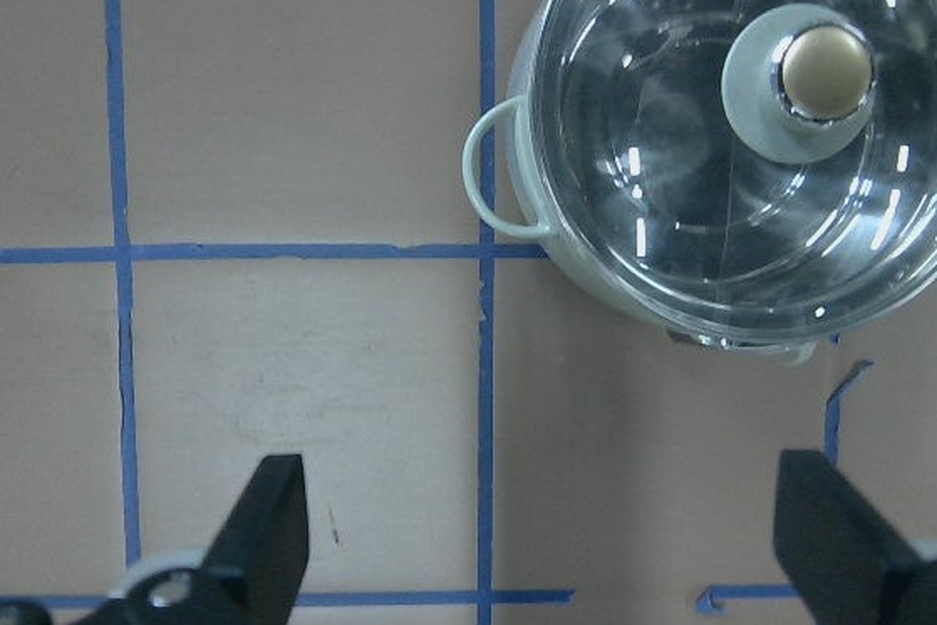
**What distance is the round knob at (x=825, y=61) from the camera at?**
32 centimeters

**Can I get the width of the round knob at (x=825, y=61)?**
4 centimeters

